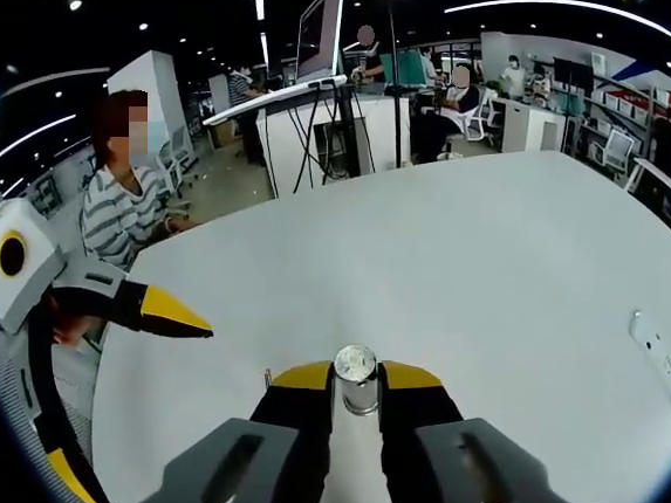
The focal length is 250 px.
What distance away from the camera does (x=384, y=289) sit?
21.9 centimetres

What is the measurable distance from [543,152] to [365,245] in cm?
71.1

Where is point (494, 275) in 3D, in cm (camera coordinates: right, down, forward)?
(15.7, 2.3, 20.8)

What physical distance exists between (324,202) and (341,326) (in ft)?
0.701

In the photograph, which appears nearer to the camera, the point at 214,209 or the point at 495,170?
the point at 495,170

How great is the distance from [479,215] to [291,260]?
24.7 centimetres

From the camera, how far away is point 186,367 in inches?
6.81

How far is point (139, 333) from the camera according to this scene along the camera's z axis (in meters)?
0.205

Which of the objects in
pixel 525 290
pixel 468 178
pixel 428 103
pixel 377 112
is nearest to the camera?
pixel 525 290

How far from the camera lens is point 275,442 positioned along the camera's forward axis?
49 mm

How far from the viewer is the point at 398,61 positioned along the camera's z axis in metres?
1.223

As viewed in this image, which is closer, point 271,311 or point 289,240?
point 271,311

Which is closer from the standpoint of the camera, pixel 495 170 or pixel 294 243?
pixel 294 243

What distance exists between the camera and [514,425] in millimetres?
101

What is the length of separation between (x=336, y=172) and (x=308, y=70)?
197.1 cm

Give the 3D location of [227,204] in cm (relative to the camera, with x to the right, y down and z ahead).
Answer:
(-106.9, -47.0, 227.1)

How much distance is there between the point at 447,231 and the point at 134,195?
0.805 m

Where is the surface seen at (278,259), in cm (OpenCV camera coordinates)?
(-6.4, 0.8, 27.4)

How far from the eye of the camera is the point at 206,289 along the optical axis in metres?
0.249

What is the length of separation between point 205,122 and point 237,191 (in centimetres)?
236.7

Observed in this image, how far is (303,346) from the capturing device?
18.4cm

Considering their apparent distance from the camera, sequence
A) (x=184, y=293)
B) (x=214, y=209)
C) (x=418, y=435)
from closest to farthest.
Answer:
(x=418, y=435)
(x=184, y=293)
(x=214, y=209)

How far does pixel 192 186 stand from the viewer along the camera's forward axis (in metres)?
3.021
